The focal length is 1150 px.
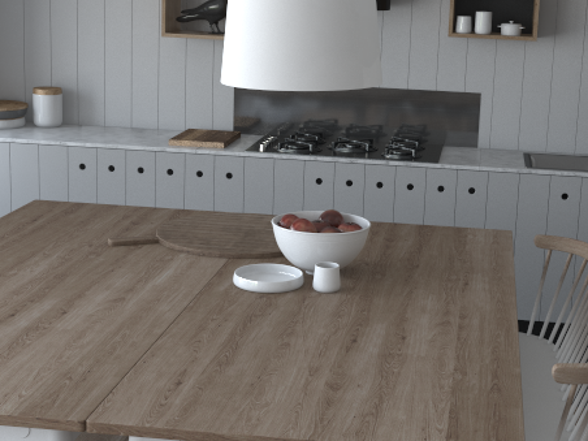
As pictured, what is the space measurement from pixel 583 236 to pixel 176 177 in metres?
2.07

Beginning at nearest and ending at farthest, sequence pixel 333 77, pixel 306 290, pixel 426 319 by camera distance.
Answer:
pixel 333 77
pixel 426 319
pixel 306 290

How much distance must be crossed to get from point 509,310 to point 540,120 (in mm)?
2938

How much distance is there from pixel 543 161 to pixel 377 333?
3157 millimetres

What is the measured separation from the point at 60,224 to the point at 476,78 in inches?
107

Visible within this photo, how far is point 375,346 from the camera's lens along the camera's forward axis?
3.00 meters

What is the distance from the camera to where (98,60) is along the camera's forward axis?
6.41 meters

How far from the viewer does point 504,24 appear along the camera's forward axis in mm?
5794

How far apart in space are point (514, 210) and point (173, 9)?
2.10 m

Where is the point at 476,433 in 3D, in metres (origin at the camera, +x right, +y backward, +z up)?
(0.39, -2.46, -0.46)

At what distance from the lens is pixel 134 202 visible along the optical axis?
19.5ft

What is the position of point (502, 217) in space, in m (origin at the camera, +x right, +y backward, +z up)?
(1.04, -5.64, 0.01)

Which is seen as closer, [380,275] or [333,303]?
[333,303]

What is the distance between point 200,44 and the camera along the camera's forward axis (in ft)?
20.7

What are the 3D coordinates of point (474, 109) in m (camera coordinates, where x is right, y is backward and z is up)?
(0.97, -6.11, 0.59)

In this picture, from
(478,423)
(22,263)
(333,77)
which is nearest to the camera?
(478,423)

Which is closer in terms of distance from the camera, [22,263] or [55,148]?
[22,263]

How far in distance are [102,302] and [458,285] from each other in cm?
109

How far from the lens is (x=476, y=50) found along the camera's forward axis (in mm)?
6044

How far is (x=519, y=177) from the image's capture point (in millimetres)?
6134

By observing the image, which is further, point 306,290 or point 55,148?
point 55,148

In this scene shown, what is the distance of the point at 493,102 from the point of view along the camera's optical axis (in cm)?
609

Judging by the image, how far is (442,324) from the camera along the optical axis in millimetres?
3185
